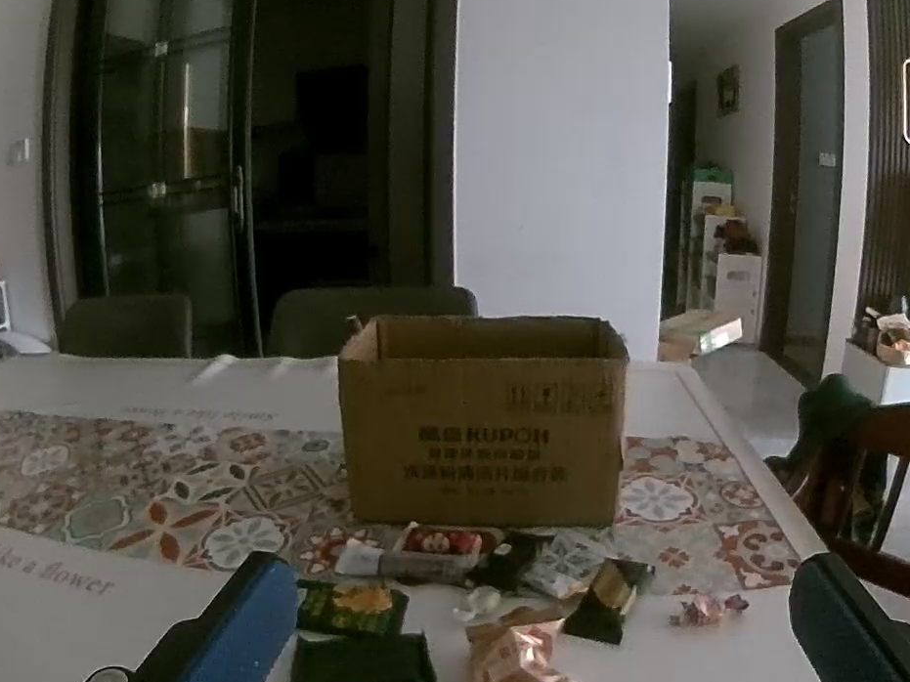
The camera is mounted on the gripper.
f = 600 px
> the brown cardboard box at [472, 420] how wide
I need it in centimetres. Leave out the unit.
22.4
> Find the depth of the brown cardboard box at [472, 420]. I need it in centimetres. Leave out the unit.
46.9
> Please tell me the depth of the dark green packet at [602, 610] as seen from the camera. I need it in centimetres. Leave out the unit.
38.6
